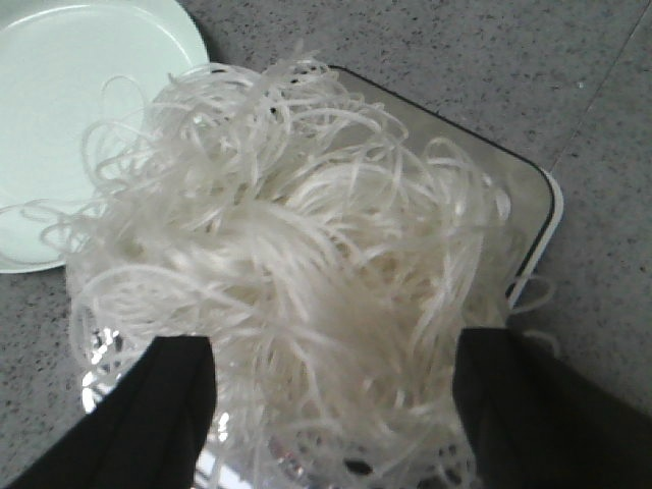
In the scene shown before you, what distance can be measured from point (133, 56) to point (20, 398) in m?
0.19

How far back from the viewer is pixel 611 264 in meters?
0.25

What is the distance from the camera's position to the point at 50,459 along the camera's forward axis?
71 millimetres

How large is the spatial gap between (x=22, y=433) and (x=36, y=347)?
40 millimetres

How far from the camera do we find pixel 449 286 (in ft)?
0.51

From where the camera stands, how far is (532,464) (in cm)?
7.1

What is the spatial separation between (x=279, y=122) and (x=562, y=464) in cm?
14.6

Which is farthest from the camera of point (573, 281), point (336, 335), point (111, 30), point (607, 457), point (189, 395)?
point (111, 30)

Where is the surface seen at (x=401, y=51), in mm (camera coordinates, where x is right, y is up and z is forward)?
(45, 103, 288)

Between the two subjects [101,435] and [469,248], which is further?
[469,248]

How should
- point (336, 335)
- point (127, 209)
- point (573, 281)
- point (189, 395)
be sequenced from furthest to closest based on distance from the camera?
1. point (573, 281)
2. point (127, 209)
3. point (336, 335)
4. point (189, 395)

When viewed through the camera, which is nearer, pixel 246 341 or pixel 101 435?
pixel 101 435

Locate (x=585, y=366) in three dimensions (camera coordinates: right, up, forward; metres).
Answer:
(0.122, -0.062, 0.236)

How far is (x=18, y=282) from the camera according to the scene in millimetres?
264

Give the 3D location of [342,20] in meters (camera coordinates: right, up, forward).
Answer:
(0.012, 0.124, 0.296)

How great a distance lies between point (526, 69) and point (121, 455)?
0.919 feet

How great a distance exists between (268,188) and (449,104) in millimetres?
149

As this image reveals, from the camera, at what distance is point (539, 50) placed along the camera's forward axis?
28.4 centimetres

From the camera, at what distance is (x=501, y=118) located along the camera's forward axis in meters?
0.27

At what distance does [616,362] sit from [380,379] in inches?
5.79

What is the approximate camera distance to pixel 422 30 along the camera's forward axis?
29.1 centimetres

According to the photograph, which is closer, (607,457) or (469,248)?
(607,457)

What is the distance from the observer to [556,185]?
0.24 metres
